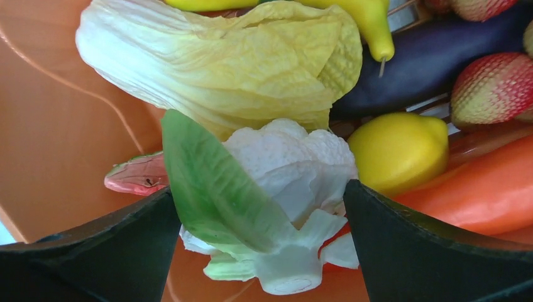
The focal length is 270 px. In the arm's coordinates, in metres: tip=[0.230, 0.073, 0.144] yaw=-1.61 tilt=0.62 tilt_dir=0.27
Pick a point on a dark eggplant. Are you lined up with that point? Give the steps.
Dark eggplant: pixel (439, 46)
Where the gripper would land if it went straight down: (262, 183)
Error right in the picture ~ 0.098 m
Error up in the picture ~ 0.073 m
Picture right, in the arm's axes = (cos(yaw), sin(yaw)) = (cos(-1.61), sin(-1.61)) = (-0.039, -0.999)
Picture up, in the arm's axes = (-sin(yaw), cos(yaw)) = (0.999, -0.039)
Move = error right * picture right + error up * picture up = 0.098 * (-0.039, -0.999) + 0.073 * (0.999, -0.039) = (0.069, -0.101) m
Target = tip + move = (0.230, 0.073) + (0.069, -0.101) = (0.299, -0.028) m
Distance to move = sqrt(0.069**2 + (-0.101)**2) = 0.122 m
Lined up (within 0.02 m)? 0.122 >= 0.02, so no
